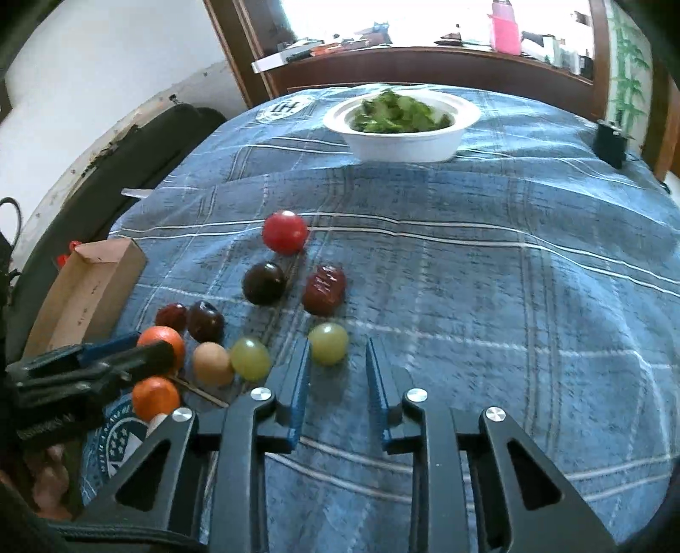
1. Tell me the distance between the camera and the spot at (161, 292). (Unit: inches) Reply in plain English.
The spot at (161, 292) appears at a camera distance of 8.2 inches.
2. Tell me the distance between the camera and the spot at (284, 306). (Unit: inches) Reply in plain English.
The spot at (284, 306) appears at a camera distance of 6.5 inches.
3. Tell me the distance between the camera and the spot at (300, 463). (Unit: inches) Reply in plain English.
The spot at (300, 463) appears at a camera distance of 4.2 inches.
